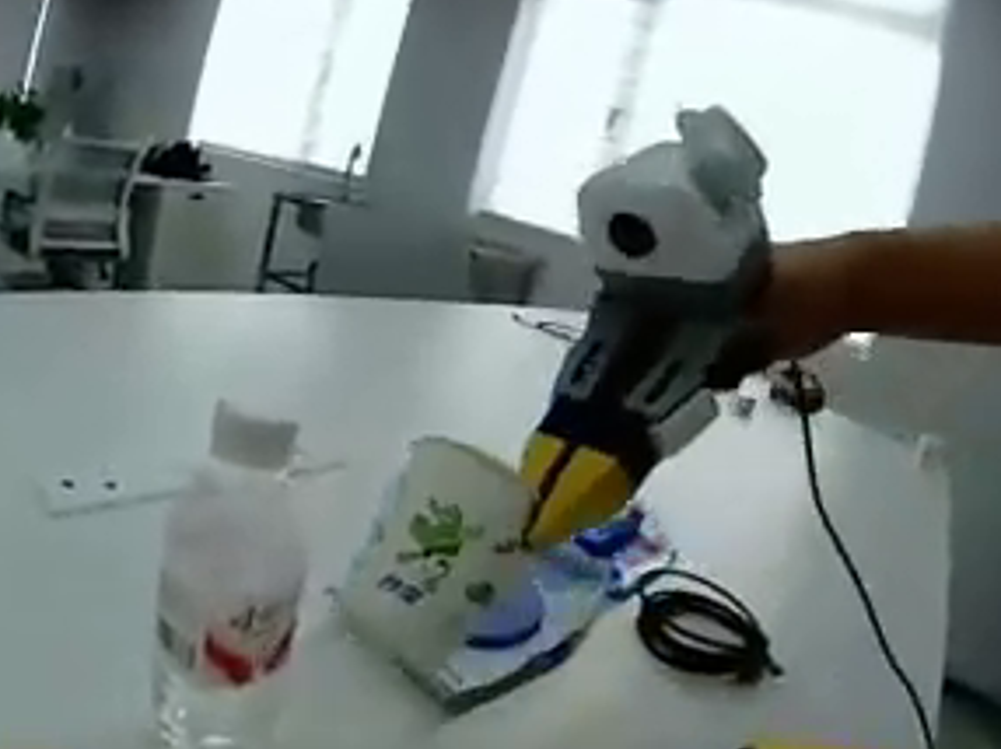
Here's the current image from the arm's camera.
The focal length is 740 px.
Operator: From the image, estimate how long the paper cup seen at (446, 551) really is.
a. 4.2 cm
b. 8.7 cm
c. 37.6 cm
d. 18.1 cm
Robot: b.
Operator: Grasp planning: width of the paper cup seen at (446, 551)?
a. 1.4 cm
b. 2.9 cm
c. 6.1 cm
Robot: c.
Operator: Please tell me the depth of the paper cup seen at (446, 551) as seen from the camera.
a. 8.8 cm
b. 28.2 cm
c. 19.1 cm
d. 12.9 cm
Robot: b.
